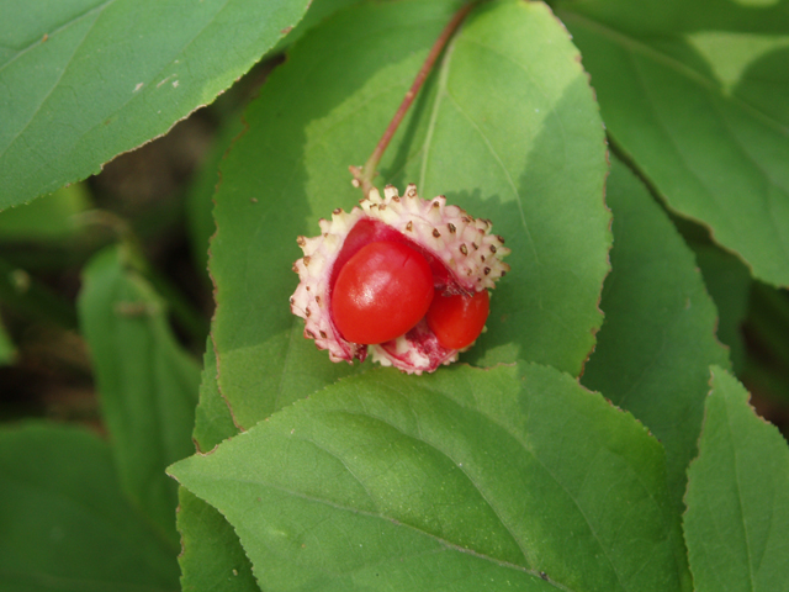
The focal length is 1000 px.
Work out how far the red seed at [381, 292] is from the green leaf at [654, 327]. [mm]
25 millimeters.
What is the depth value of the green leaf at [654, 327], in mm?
83 millimeters.
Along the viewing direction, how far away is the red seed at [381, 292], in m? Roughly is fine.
0.07 meters.
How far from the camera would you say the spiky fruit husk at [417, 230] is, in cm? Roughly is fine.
7 centimeters.
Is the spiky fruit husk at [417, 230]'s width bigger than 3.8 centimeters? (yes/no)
No.
